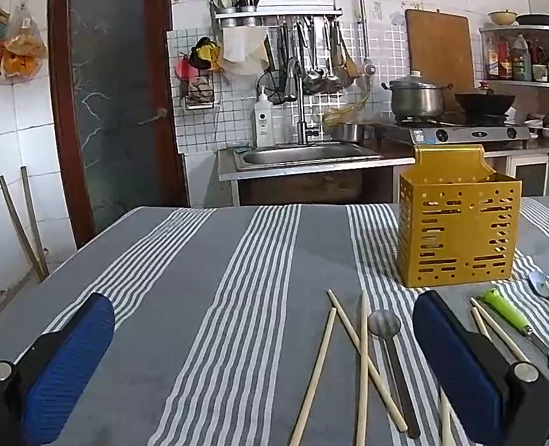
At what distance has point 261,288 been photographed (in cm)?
43.8

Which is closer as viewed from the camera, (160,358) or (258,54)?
(160,358)

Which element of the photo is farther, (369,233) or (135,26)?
(135,26)

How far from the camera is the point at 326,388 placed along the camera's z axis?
0.908 ft

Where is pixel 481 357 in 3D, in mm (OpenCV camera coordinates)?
(50, 33, 73)

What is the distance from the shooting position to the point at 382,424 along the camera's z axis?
0.763 ft

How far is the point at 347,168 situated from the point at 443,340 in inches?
44.52

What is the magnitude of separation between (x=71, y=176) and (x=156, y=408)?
1.671 m

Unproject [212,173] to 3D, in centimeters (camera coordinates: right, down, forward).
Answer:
(-29.3, -23.6, 169.3)

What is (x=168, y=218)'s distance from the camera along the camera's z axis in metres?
0.692

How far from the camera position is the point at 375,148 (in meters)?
1.373

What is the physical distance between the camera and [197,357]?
32.2 centimetres

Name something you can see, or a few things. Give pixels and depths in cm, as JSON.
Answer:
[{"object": "yellow slotted holder", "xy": [457, 220], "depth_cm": 38.5}, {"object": "striped tablecloth", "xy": [214, 349], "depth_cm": 33.3}, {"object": "dark-handled metal spoon", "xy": [391, 355], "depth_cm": 30.7}]

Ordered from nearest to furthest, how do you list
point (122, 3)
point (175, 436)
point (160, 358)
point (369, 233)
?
point (175, 436)
point (160, 358)
point (369, 233)
point (122, 3)

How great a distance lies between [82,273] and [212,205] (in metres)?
1.283

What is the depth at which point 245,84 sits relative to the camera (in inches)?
62.36

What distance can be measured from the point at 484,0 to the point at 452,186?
6.794ft

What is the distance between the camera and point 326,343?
333 millimetres
